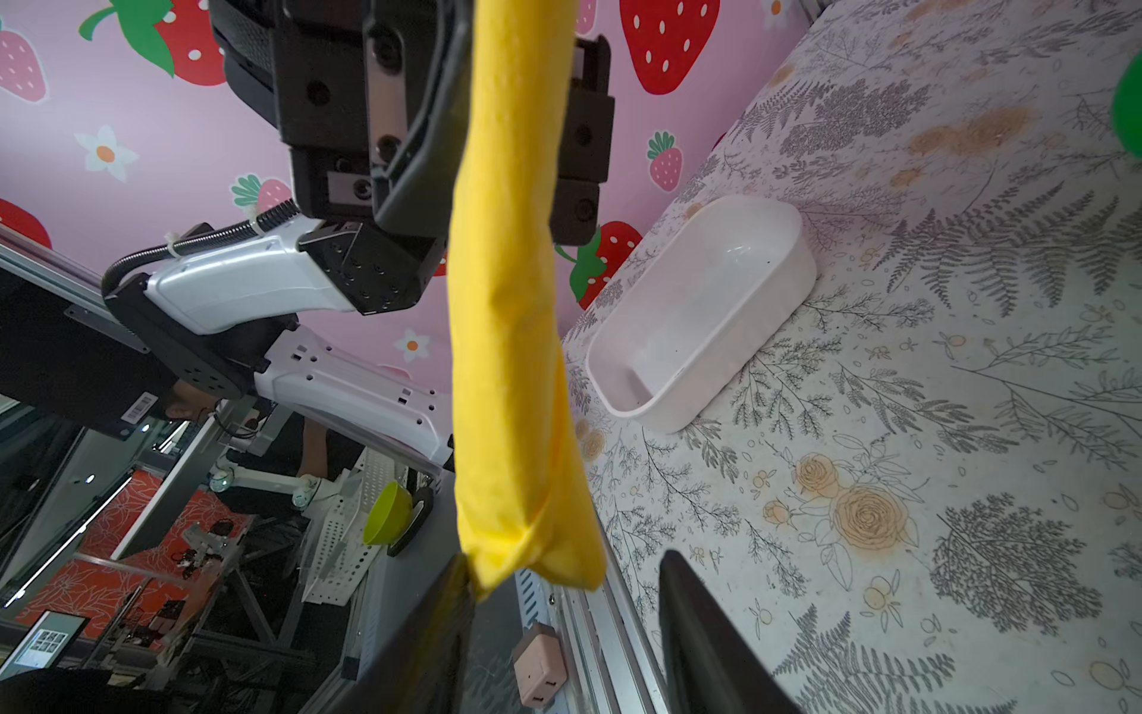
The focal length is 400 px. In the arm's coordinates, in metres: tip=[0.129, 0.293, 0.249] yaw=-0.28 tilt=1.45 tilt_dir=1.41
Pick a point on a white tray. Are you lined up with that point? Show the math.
White tray: pixel (727, 281)
Going straight down, the gripper lands at: (560, 577)
Offset right in the image ≈ 0.055 m
Offset up in the image ≈ 0.365 m
Image right, in the arm's axes = (cos(yaw), sin(yaw)) = (cos(-0.28), sin(-0.28)) = (0.961, -0.276)
Image up, in the arm's axes = (-sin(yaw), cos(yaw)) = (0.276, 0.961)
Move = offset right × image right + offset up × image up = 0.055 × (0.961, -0.276) + 0.365 × (0.276, 0.961) = (0.154, 0.336) m
Goal = tip + move = (0.129, 0.293) + (0.154, 0.336) = (0.283, 0.629) m
Length of the move = √(0.154² + 0.336²) = 0.370 m
Lined up (within 0.02 m)? 0.370 ≥ 0.02, so no
